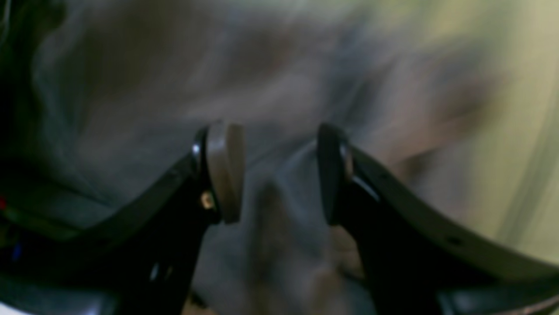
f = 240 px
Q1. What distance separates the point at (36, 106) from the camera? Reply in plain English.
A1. The point at (36, 106) lies at roughly 13.8cm from the camera.

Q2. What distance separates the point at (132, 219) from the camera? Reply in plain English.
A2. The point at (132, 219) lies at roughly 6.2cm from the camera.

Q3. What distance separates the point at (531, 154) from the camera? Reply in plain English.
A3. The point at (531, 154) lies at roughly 15.3cm from the camera.

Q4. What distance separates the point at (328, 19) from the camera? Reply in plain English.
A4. The point at (328, 19) lies at roughly 14.9cm from the camera.

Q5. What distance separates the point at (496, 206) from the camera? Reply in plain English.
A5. The point at (496, 206) lies at roughly 15.5cm from the camera.

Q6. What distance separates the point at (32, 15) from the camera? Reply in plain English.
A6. The point at (32, 15) lies at roughly 14.8cm from the camera.

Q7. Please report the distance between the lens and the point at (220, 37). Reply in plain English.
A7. The distance between the camera and the point at (220, 37) comes out to 14.9cm.

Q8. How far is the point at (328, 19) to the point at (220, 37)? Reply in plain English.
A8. Going straight from the point at (328, 19) to the point at (220, 37) covers 6.8cm.

